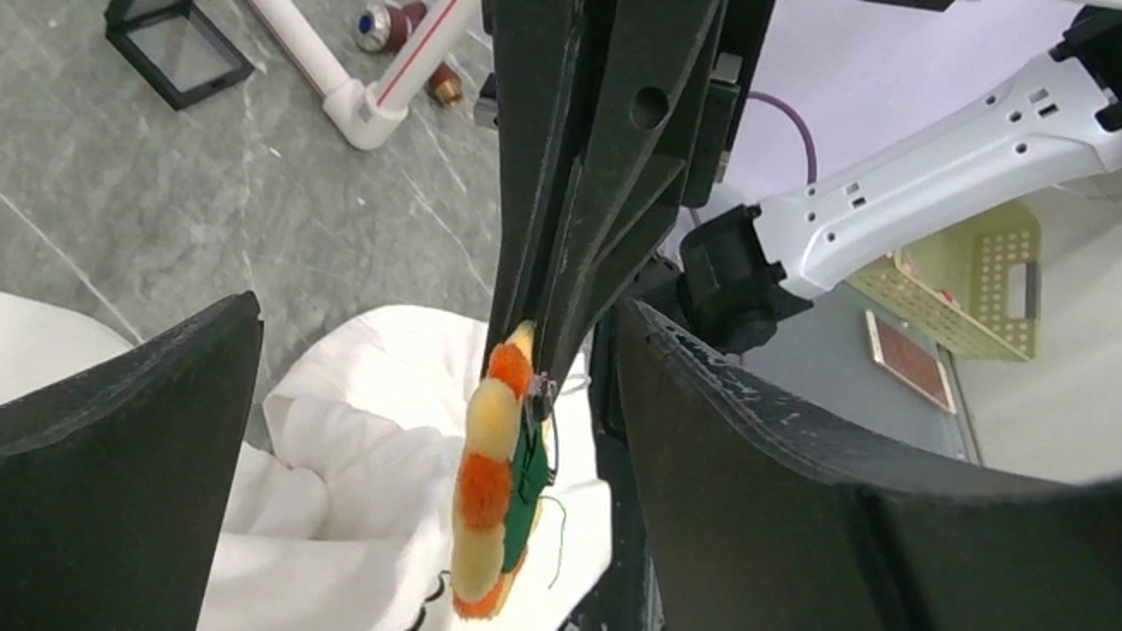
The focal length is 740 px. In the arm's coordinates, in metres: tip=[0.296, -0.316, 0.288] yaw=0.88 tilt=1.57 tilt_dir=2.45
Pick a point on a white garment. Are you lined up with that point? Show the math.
White garment: pixel (331, 561)
Where the gripper would land if lowered straight down: (141, 590)
Offset right in the image ≈ 0.054 m
Offset up in the image ≈ 0.001 m
Image right, in the arm's axes = (cos(yaw), sin(yaw)) = (cos(0.88), sin(0.88)) = (0.637, 0.771)
Image up, in the arm's axes = (-sin(yaw), cos(yaw)) = (-0.771, 0.637)
Move = offset right · image right + offset up · image up = 0.054 · (0.637, 0.771) + 0.001 · (-0.771, 0.637) = (0.034, 0.042) m
Goal = tip + move = (0.296, -0.316) + (0.034, 0.042) = (0.330, -0.274) m
Length of the move = √(0.034² + 0.042²) = 0.054 m
Lined up (within 0.02 m)? 0.054 ≥ 0.02, so no
